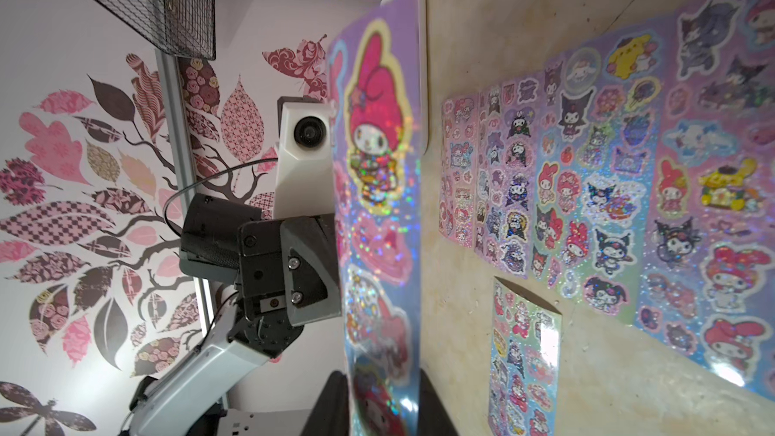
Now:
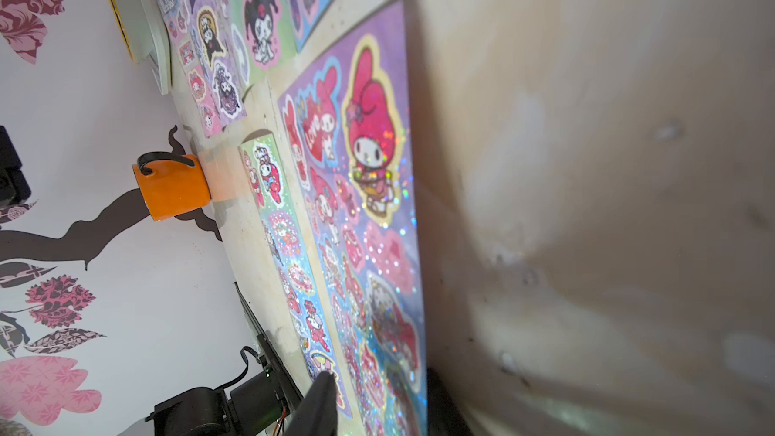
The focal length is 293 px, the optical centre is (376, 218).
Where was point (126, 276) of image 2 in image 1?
hidden
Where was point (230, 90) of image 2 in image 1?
[518, 260]
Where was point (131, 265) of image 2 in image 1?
hidden
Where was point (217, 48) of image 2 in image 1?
[520, 235]
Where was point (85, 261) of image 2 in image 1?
hidden
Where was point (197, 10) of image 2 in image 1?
[515, 210]
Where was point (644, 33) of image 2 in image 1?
out of view
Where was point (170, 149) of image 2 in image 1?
hidden
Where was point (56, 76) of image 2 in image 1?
hidden
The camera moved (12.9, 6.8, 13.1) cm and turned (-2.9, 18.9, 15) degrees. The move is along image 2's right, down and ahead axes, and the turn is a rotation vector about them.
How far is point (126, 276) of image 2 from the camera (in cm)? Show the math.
Same point in image 1: hidden, so can't triangulate
Depth ≈ 55.4 cm
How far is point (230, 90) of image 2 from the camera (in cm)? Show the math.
Same point in image 1: (518, 260)
Lens distortion: small, but non-square pixels can throw off triangulation
Depth ≈ 17.1 cm
